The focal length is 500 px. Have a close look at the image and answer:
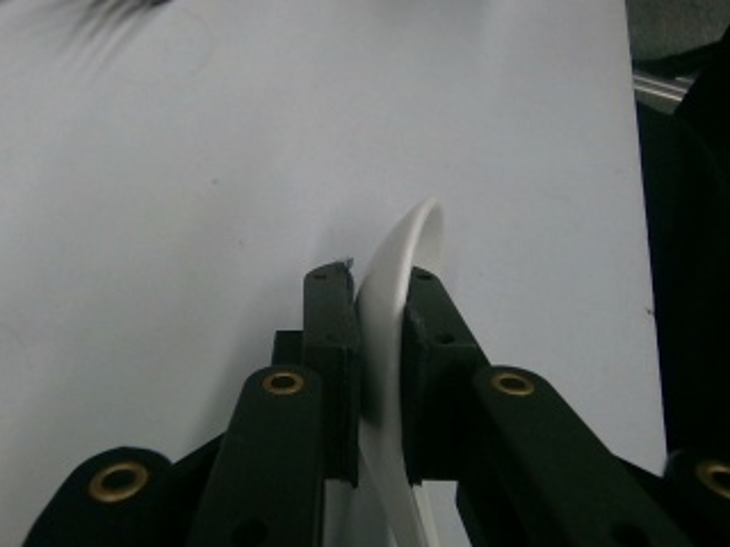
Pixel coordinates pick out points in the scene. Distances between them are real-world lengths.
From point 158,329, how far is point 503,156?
4.65 inches

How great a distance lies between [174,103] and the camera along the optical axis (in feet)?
0.496

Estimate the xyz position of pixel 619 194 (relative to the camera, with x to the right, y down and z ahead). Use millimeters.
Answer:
(81, -25, 166)

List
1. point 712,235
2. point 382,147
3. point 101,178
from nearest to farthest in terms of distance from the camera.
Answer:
1. point 101,178
2. point 382,147
3. point 712,235

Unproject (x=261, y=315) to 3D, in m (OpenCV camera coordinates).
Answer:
(-0.027, 0.011, 0.126)

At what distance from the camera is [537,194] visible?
16.0cm

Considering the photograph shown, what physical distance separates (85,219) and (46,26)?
79mm

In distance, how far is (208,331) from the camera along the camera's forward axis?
0.122m

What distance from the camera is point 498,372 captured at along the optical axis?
7.4 cm

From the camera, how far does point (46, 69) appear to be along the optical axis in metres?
0.149

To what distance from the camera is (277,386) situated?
7.1cm

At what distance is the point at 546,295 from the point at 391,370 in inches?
2.91

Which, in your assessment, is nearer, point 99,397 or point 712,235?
point 99,397

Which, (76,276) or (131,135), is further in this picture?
(131,135)

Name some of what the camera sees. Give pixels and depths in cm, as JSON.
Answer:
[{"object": "curved white plastic spoon", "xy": [404, 258], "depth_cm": 9.6}]

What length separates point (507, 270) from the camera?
14.6 cm

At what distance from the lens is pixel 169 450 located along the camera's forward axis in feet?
0.356

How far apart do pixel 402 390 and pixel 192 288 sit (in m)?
0.068
